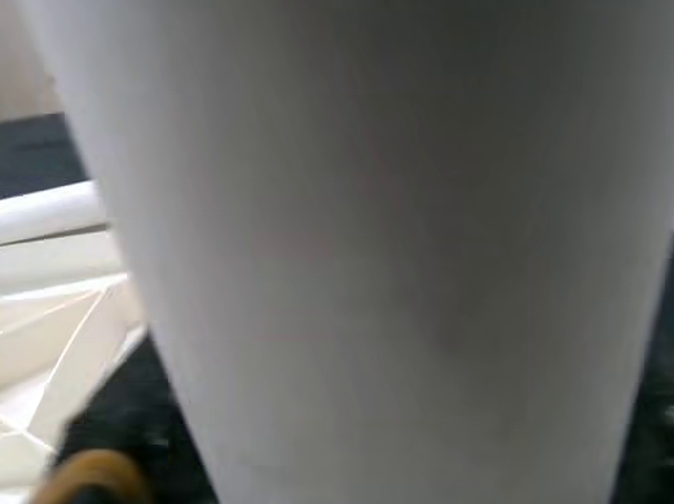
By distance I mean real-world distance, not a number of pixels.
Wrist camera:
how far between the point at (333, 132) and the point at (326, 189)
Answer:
0.5 cm.
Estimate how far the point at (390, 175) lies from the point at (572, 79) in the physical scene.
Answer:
1.6 cm.
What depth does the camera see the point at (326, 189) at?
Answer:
4.3 cm.
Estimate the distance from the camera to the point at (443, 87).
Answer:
3.9 cm.
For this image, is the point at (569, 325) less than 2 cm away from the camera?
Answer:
No.
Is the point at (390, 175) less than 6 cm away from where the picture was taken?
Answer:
Yes.
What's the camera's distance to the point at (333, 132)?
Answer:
4.1 cm.
